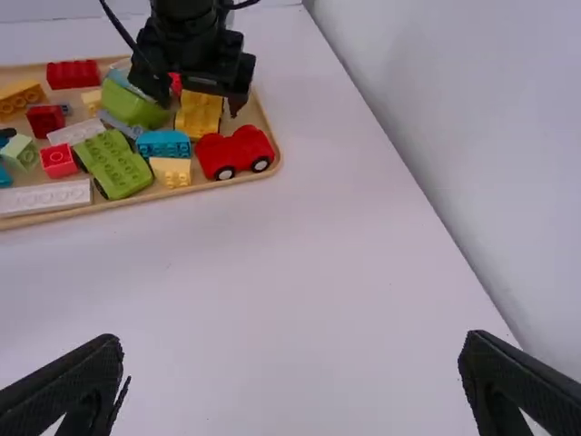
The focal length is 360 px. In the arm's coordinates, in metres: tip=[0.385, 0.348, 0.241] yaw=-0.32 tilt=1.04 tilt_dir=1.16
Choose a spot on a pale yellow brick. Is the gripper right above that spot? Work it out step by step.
Pale yellow brick: at (172, 173)
Where the gripper would land: (249, 424)
Offset right in the picture: about -0.108 m
Offset up in the picture: about 0.254 m
Picture right, in the arm's axes = (cos(yaw), sin(yaw)) = (cos(-0.32), sin(-0.32)) = (0.949, -0.315)
Picture up, in the arm's axes = (-sin(yaw), cos(yaw)) = (0.315, 0.949)
Move = offset right * picture right + offset up * picture up = -0.108 * (0.949, -0.315) + 0.254 * (0.315, 0.949) = (-0.022, 0.275) m
New position = tip + move = (0.385, 0.348) + (-0.022, 0.275) = (0.363, 0.623) m
Length of the move = sqrt((-0.022)^2 + 0.275^2) = 0.276 m
Lined up (within 0.02 m)? 0.276 >= 0.02, so no
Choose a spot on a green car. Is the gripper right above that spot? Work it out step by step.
Green car: at (117, 167)
Where the gripper would land: (249, 424)
Offset right in the picture: about -0.174 m
Offset up in the picture: about 0.261 m
Picture right, in the arm's axes = (cos(yaw), sin(yaw)) = (cos(-0.32), sin(-0.32)) = (0.949, -0.315)
Picture up, in the arm's axes = (-sin(yaw), cos(yaw)) = (0.315, 0.949)
Move = offset right * picture right + offset up * picture up = -0.174 * (0.949, -0.315) + 0.261 * (0.315, 0.949) = (-0.083, 0.302) m
New position = tip + move = (0.385, 0.348) + (-0.083, 0.302) = (0.302, 0.650) m
Length of the move = sqrt((-0.083)^2 + 0.302^2) = 0.313 m
Lined up (within 0.02 m)? 0.313 >= 0.02, so no
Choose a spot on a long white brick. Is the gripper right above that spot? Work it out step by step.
Long white brick: at (45, 199)
Where the gripper would land: (249, 424)
Offset right in the picture: about -0.241 m
Offset up in the picture: about 0.214 m
Picture right, in the arm's axes = (cos(yaw), sin(yaw)) = (cos(-0.32), sin(-0.32)) = (0.949, -0.315)
Picture up, in the arm's axes = (-sin(yaw), cos(yaw)) = (0.315, 0.949)
Move = offset right * picture right + offset up * picture up = -0.241 * (0.949, -0.315) + 0.214 * (0.315, 0.949) = (-0.161, 0.279) m
New position = tip + move = (0.385, 0.348) + (-0.161, 0.279) = (0.224, 0.627) m
Length of the move = sqrt((-0.161)^2 + 0.279^2) = 0.322 m
Lined up (within 0.02 m)? 0.322 >= 0.02, so no
